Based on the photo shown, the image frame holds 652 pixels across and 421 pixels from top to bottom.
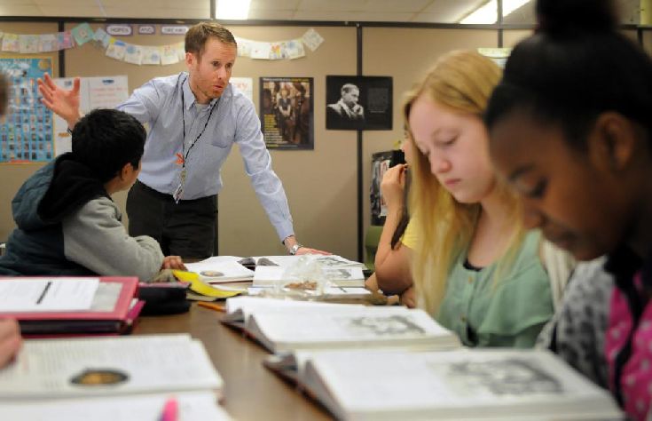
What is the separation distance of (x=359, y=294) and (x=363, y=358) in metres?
0.73

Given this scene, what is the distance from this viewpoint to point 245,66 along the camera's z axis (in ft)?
11.1

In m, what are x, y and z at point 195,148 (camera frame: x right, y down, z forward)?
(-0.53, -0.25, 2.65)

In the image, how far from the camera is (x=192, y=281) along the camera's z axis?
4.87ft

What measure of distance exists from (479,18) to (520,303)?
316cm

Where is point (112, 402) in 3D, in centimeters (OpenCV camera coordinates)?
(-20, 18, 60)

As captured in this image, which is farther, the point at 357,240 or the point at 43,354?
the point at 357,240

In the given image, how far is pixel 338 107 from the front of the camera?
3.45 m

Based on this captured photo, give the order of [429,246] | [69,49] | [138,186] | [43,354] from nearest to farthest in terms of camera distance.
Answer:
[43,354]
[429,246]
[138,186]
[69,49]

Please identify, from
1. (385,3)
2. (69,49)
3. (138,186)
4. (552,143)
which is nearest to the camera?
(552,143)

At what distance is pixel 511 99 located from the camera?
1.94 feet

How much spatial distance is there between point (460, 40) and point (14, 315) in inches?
118

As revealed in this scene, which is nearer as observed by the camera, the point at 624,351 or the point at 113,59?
the point at 624,351

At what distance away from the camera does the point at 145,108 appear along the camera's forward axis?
2.53 meters

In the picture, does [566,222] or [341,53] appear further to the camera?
[341,53]

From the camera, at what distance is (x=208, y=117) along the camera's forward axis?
8.68ft

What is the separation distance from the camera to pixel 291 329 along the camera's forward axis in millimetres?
882

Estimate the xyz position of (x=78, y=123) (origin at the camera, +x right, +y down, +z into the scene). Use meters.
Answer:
(-0.64, -0.22, 1.68)

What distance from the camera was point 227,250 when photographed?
3.41 metres

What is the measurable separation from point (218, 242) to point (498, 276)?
2.50 meters

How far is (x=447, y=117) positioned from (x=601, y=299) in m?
0.48

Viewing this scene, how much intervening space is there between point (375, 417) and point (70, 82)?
3.13m

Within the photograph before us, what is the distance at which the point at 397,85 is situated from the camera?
3500mm
